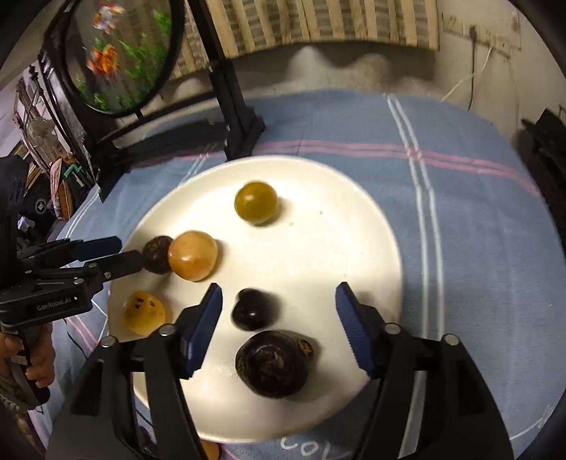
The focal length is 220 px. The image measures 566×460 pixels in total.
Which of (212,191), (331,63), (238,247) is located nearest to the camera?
(238,247)

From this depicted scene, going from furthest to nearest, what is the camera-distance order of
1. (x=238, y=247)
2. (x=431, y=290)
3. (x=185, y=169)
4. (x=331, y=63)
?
(x=331, y=63) → (x=185, y=169) → (x=238, y=247) → (x=431, y=290)

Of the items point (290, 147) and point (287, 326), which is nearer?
point (287, 326)

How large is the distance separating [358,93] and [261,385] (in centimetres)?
43.5

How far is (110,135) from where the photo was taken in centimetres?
30.4

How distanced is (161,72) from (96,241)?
0.236 metres

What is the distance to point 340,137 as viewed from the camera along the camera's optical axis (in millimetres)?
250

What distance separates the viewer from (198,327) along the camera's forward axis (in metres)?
0.078

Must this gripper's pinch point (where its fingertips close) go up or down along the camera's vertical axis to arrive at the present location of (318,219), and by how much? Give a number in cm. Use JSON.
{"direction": "up", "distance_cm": 4.7}

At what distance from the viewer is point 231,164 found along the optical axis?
0.756 ft

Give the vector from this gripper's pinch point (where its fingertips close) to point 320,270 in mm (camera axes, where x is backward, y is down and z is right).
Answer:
(-35, -6, 30)

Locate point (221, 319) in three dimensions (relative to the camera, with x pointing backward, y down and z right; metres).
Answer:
(-0.158, 0.070, -0.047)

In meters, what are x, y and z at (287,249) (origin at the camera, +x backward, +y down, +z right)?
(-0.184, 0.015, 0.006)

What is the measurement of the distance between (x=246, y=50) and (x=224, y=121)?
21.18 inches

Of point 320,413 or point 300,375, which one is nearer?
point 320,413

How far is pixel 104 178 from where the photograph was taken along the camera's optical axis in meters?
0.349

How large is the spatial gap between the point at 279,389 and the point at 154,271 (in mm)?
159

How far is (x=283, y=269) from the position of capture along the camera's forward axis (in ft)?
0.571

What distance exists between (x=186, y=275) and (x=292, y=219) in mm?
108

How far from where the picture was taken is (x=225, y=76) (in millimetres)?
212

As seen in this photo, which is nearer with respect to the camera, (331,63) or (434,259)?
(434,259)

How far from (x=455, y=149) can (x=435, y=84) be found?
2.271 feet

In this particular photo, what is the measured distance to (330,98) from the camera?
329 millimetres

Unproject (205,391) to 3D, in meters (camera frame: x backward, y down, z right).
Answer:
(-0.123, 0.120, -0.056)

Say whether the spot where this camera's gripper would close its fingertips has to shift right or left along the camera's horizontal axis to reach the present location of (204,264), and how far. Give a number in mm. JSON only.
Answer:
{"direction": "left", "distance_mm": 64}

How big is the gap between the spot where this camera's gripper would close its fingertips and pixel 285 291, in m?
0.034

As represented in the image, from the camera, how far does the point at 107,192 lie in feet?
1.170
